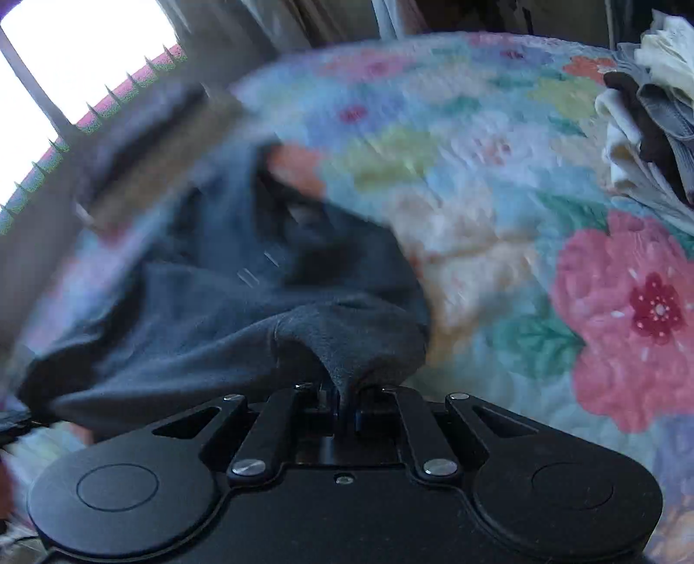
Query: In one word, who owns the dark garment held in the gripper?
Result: Unknown
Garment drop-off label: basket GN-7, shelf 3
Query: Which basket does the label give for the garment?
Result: Basket GN-7
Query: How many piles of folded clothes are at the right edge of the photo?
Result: One pile
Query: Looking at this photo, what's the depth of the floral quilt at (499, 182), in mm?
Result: about 252 millimetres
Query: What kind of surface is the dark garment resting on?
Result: It is resting on a quilted cover with a colourful flower pattern.
